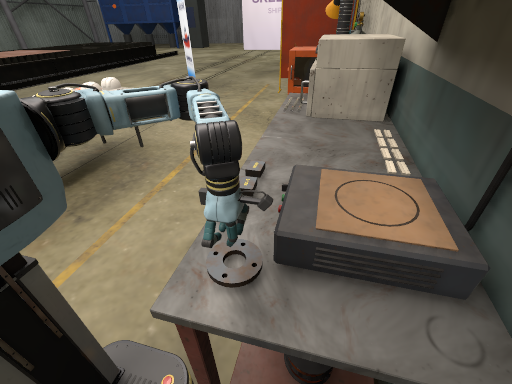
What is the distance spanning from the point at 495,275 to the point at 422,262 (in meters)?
0.180

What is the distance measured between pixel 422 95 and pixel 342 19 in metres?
2.621

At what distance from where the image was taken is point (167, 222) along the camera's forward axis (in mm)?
2104

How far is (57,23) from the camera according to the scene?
795.37 inches

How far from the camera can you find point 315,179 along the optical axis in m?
0.740

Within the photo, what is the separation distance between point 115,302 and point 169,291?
122.7 cm

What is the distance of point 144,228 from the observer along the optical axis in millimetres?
2048

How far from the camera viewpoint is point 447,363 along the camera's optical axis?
435 mm

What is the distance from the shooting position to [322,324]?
49.5cm

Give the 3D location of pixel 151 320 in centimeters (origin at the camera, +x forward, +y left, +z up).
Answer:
(140.8, 59.0, -72.6)

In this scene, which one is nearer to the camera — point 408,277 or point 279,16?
point 408,277

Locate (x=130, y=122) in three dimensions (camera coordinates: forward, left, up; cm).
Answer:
(56.6, 28.5, 15.8)

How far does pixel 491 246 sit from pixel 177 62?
496.72 inches

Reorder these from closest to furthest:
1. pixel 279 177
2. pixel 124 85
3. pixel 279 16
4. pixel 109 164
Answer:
pixel 279 177 → pixel 109 164 → pixel 124 85 → pixel 279 16

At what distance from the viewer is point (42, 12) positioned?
62.582 feet

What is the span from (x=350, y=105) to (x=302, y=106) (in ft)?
1.290

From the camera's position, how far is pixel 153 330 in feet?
4.468

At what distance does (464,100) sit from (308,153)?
559mm

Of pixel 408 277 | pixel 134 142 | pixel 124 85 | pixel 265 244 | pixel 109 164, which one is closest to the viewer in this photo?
pixel 408 277

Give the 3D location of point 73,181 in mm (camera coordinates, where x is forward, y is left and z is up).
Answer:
(2696, 1973, 113)

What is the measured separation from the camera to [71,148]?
3.431m

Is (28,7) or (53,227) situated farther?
(28,7)
